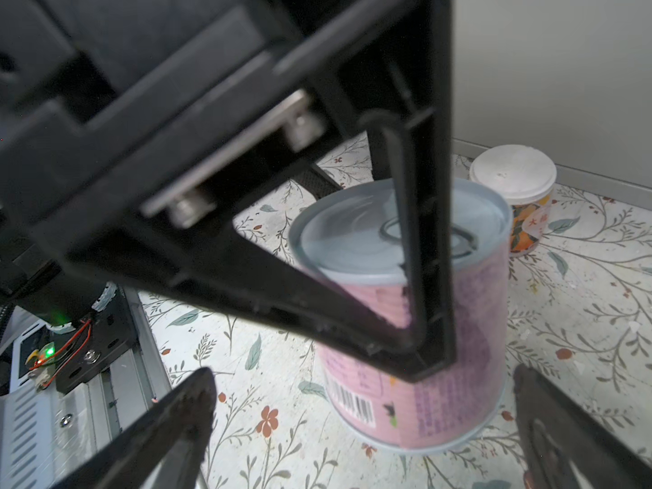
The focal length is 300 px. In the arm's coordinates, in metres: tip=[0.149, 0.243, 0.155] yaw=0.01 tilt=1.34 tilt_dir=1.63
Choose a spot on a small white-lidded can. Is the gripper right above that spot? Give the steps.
Small white-lidded can: pixel (516, 170)
Spot straight below the gripper: (363, 384)
Gap right in the image ≈ 0.115 m
Gap up in the image ≈ 0.171 m
Image right, in the arm's axes = (cos(yaw), sin(yaw)) = (cos(0.01), sin(0.01)) = (1.000, 0.010)
Image up, in the arm's axes = (-sin(yaw), cos(yaw)) = (-0.010, 1.000)
Move = gap right · image right + gap up · image up = 0.115 · (1.000, 0.010) + 0.171 · (-0.010, 1.000) = (0.113, 0.172) m
Target = tip + move = (0.149, 0.243) + (0.113, 0.172) = (0.262, 0.415) m
Length of the move = √(0.113² + 0.172²) = 0.206 m
Lined up (within 0.02 m)? 0.206 ≥ 0.02, so no
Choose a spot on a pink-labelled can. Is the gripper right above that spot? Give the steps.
Pink-labelled can: pixel (426, 416)
Spot straight below the gripper: (363, 384)
Gap right in the image ≈ 0.017 m
Gap up in the image ≈ -0.007 m
Image right, in the arm's axes = (cos(yaw), sin(yaw)) = (cos(0.01), sin(0.01)) = (1.000, 0.010)
Image up, in the arm's axes = (-sin(yaw), cos(yaw)) = (-0.010, 1.000)
Move = gap right · image right + gap up · image up = 0.017 · (1.000, 0.010) + (-0.007) · (-0.010, 1.000) = (0.017, -0.007) m
Target = tip + move = (0.149, 0.243) + (0.017, -0.007) = (0.166, 0.236) m
Length of the move = √(0.017² + (-0.007)²) = 0.018 m
Lined up (within 0.02 m)? 0.018 < 0.02, so yes
